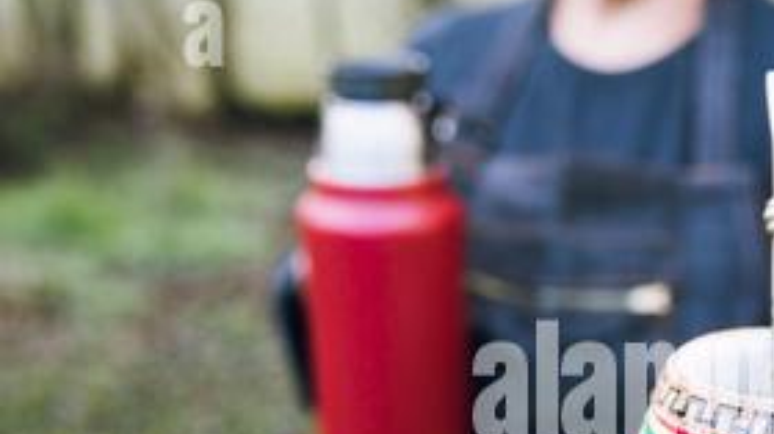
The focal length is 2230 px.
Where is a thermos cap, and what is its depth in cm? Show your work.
Location: (374, 123)
Endpoints: (357, 186), (391, 59)
Size in the image = √((391 - 357)² + (186 - 59)²) = 131 px
Actual size ≈ 5.9 cm
Depth = focal length · actual size / size in the image = 2230 · 5.9 / 131 = 100.4 cm
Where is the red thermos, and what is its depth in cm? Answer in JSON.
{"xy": [388, 349], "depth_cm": 103.2}
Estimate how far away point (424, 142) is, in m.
1.018
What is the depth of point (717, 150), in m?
1.018
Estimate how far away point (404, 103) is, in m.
0.994
